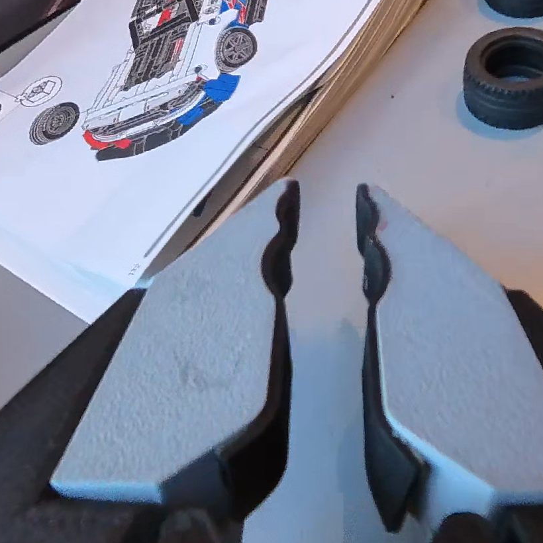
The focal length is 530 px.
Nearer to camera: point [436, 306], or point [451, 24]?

Point [436, 306]

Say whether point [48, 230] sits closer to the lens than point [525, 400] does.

No

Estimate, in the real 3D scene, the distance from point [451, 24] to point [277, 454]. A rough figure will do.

26 cm

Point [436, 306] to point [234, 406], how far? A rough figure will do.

4 cm

